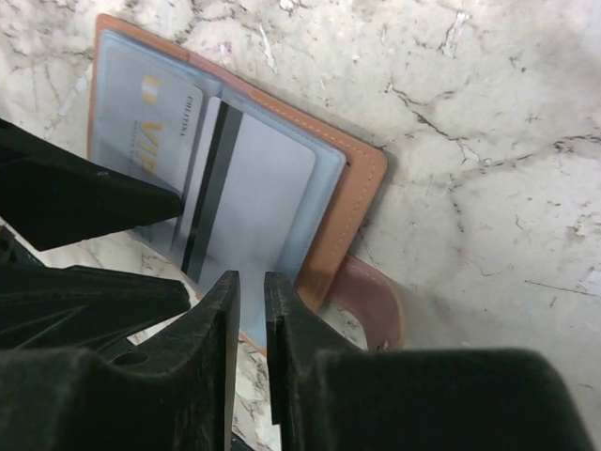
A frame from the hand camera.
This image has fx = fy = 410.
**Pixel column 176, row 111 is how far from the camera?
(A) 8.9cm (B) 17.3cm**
(B)

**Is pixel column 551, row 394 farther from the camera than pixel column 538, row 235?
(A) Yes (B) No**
(B)

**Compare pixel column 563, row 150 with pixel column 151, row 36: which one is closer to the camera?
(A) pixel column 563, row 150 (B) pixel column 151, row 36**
(A)

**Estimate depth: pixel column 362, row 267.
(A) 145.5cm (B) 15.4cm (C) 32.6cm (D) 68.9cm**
(B)

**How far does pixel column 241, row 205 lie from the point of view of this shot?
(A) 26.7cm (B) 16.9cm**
(B)

